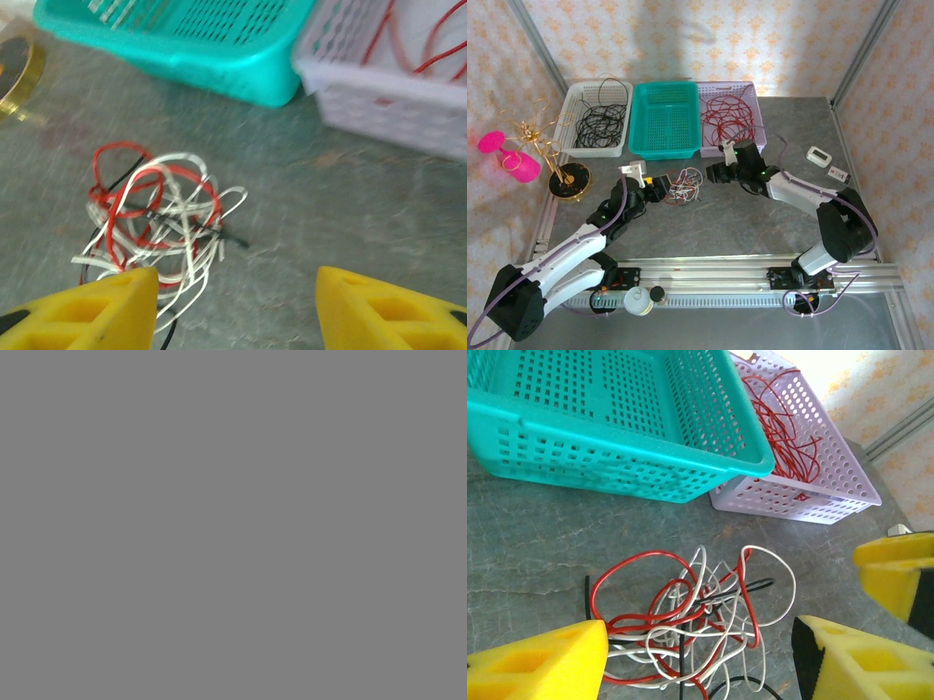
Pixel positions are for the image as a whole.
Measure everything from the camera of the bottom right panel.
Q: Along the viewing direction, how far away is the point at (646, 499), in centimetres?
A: 30.2 cm.
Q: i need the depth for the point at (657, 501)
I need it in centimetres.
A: 30.9 cm.
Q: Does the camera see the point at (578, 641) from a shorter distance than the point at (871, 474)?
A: Yes.
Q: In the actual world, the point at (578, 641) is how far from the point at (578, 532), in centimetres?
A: 18.7 cm.
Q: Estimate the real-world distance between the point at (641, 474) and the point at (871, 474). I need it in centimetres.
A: 66.7 cm.
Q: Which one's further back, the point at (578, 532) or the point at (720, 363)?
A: The point at (720, 363).
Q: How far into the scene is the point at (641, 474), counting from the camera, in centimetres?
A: 24.1 cm.
